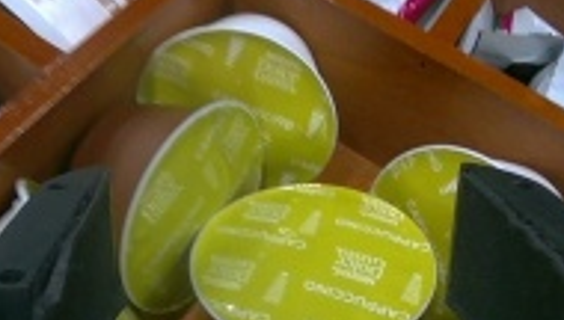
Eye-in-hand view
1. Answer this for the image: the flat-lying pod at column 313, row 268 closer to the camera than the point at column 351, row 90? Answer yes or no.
Yes.
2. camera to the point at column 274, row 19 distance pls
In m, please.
0.181
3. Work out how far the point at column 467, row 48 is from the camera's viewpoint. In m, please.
0.179
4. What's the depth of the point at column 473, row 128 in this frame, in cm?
17.4
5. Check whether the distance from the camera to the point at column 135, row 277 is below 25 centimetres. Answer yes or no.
Yes.
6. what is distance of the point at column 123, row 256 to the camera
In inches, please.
5.1
